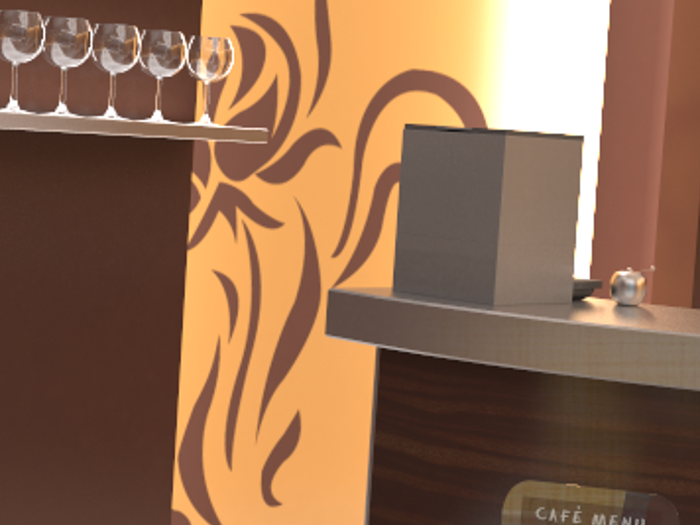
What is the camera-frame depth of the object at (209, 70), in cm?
436.9
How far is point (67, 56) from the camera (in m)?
3.893
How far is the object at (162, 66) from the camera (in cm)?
423.7
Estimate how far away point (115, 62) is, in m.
4.032
